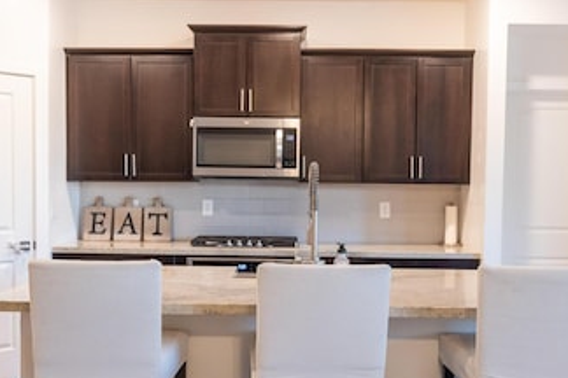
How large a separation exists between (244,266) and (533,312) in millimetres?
1295

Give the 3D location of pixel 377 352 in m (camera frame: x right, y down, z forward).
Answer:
(0.30, 0.52, 2.08)

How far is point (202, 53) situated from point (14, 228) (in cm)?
170

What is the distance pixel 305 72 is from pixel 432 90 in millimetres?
883

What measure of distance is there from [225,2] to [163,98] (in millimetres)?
882

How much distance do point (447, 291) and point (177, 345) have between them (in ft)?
3.47

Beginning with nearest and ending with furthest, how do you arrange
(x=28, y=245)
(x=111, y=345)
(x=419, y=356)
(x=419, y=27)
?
(x=111, y=345) → (x=419, y=356) → (x=28, y=245) → (x=419, y=27)

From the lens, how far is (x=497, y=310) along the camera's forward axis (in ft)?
6.87

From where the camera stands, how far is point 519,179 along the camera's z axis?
481cm

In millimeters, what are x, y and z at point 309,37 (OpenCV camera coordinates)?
(180, -1103, 4909)

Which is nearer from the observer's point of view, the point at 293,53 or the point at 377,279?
the point at 377,279

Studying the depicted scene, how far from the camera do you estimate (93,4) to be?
15.9 ft

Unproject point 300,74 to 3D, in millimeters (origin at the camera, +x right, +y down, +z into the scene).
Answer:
(108, -776, 4546)

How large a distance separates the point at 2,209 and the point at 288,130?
1.92 metres

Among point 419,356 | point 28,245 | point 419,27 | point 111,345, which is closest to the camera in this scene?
point 111,345

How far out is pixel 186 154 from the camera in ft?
15.1

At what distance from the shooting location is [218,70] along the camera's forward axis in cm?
450

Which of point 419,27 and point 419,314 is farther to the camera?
point 419,27

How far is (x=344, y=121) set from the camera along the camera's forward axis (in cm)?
464

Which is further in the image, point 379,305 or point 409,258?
point 409,258

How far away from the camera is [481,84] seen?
4496 mm

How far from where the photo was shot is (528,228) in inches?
190

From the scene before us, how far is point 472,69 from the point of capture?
15.3 ft
